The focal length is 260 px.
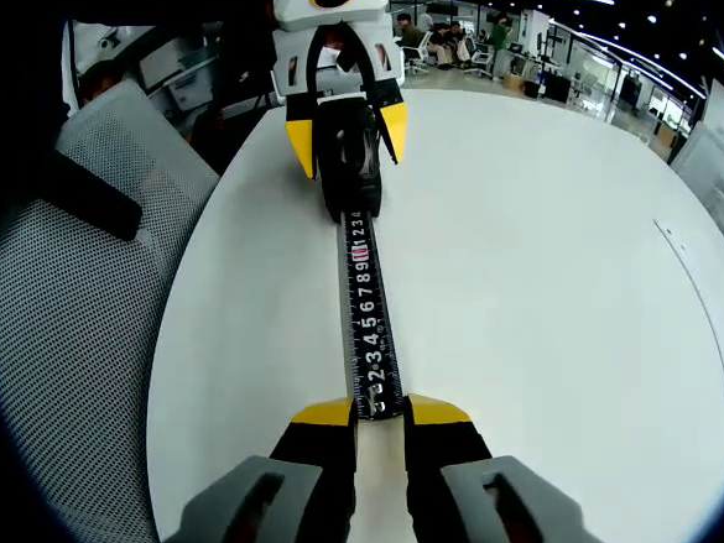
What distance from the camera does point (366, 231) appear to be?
0.182m

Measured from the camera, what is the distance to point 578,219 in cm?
19.1

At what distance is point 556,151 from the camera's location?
10.89 inches

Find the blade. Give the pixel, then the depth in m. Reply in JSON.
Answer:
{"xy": [369, 317], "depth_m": 0.145}

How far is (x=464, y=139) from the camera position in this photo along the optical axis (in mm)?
289

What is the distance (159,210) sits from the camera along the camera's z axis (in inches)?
8.25

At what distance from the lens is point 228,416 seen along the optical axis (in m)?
0.123

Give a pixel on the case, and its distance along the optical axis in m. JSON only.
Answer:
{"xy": [348, 150], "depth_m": 0.165}

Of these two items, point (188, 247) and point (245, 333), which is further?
point (188, 247)

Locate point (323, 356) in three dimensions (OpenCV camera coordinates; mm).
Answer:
(-22, 48, 143)

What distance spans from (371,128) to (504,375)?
7.11 inches

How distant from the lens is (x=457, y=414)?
0.258 feet

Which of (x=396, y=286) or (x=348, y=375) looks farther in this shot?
(x=396, y=286)

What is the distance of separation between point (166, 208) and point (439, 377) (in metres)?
0.297

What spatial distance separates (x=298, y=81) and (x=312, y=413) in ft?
0.671

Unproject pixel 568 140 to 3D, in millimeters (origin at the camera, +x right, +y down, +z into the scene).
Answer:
(357, -233, 309)

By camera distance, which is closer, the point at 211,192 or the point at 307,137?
the point at 307,137

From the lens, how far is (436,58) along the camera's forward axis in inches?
132.29

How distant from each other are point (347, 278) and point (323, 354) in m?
0.048
